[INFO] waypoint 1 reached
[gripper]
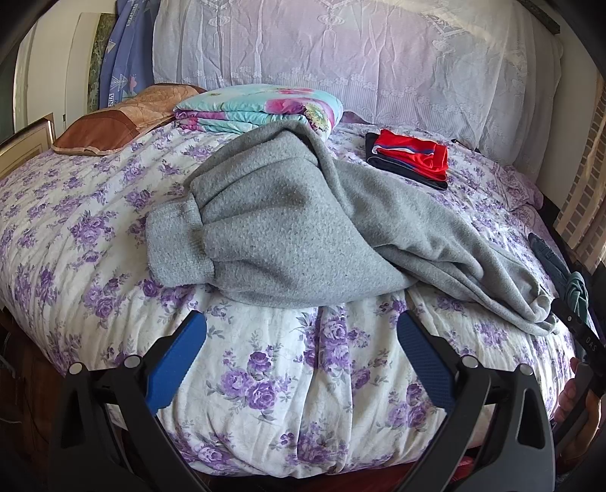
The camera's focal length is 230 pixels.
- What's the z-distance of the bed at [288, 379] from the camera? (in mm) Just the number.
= 153
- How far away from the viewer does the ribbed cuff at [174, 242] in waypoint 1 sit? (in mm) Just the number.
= 137
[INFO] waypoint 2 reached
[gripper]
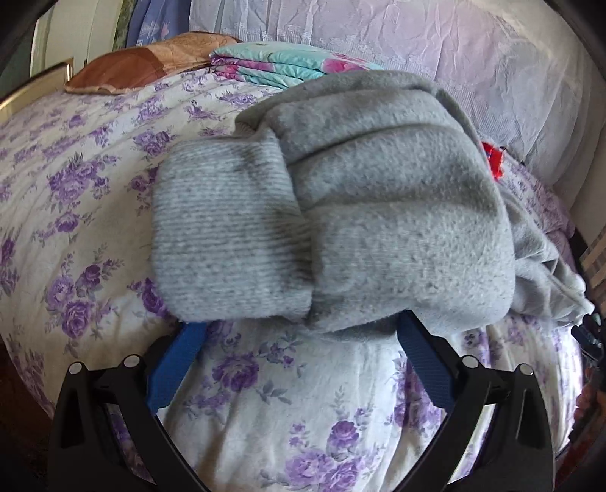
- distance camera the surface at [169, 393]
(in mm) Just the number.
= 63
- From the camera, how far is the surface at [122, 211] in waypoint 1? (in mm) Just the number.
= 236
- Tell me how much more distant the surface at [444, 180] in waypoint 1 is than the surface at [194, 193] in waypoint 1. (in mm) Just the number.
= 392
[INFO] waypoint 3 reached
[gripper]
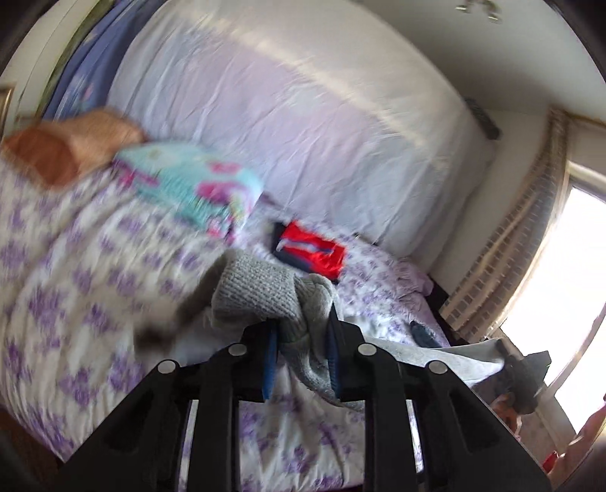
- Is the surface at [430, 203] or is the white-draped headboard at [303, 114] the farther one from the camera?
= surface at [430, 203]
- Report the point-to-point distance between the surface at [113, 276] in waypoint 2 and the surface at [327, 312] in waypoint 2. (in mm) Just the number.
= 110
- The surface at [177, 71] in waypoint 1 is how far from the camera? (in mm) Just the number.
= 696
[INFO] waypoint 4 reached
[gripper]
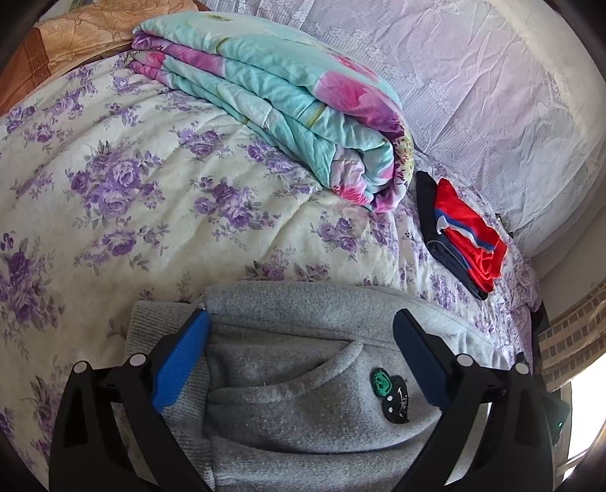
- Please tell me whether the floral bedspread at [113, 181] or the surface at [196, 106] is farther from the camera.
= surface at [196, 106]
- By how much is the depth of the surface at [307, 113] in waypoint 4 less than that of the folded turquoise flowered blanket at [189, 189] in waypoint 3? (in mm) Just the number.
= 331
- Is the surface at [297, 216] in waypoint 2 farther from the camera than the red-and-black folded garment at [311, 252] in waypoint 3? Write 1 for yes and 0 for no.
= 0
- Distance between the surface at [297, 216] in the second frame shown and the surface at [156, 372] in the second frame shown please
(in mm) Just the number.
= 69
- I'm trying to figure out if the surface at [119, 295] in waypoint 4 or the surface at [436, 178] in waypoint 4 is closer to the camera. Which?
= surface at [119, 295] in waypoint 4
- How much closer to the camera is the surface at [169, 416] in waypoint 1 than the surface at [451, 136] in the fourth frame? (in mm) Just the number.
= 387
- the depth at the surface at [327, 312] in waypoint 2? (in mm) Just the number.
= 67
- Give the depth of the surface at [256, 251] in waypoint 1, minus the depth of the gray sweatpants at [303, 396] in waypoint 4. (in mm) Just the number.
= 44
